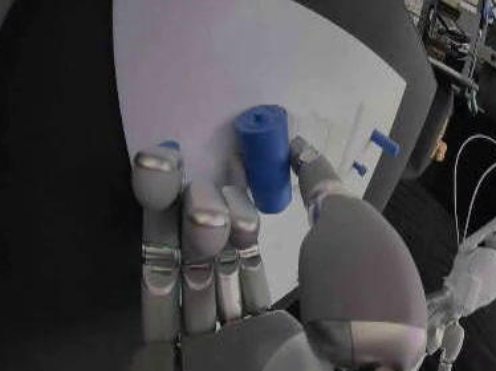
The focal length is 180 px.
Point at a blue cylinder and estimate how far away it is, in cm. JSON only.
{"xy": [263, 131], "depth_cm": 9.7}
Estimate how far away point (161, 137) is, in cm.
8.9
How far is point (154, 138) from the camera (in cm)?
8.7
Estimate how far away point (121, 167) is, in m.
0.09
